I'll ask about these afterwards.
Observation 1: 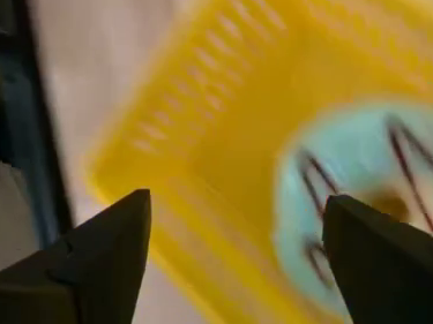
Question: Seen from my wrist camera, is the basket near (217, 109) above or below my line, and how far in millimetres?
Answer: 10 millimetres up

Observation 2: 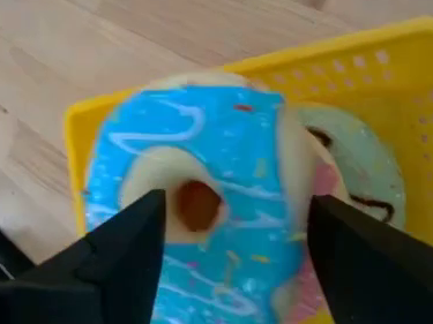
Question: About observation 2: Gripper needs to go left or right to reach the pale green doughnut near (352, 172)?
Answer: right

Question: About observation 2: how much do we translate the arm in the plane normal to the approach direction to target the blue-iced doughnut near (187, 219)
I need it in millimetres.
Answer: 15 millimetres to the left, 2 millimetres down

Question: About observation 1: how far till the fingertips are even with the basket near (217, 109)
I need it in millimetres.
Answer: 68 millimetres

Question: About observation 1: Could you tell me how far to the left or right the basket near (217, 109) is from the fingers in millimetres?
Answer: 5 millimetres to the left

